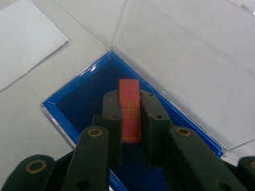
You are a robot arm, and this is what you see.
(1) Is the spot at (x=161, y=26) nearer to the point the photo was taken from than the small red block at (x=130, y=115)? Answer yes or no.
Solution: no
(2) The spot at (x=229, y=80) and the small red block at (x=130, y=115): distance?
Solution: approx. 14.1 cm
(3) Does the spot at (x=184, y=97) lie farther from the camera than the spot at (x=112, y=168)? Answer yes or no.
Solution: yes
